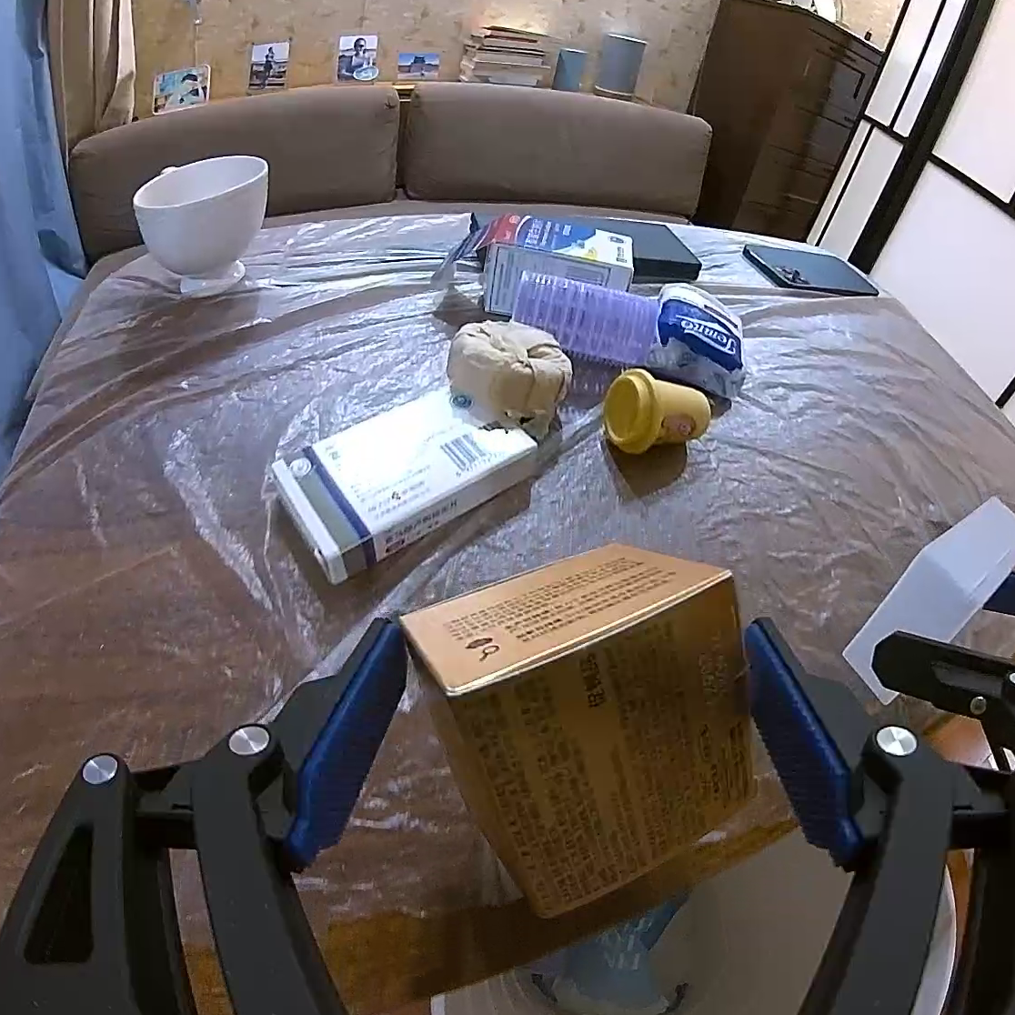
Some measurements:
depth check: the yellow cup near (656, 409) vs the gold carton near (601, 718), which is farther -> The yellow cup, I'd say.
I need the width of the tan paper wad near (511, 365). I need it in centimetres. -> roughly 5.1 centimetres
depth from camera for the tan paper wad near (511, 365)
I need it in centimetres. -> About 21.6 centimetres.
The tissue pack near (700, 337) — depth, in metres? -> Approximately 0.275 metres.
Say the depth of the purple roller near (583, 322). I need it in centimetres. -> The purple roller near (583, 322) sits about 26.0 centimetres away.
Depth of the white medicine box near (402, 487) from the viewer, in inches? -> It's about 7.5 inches away.
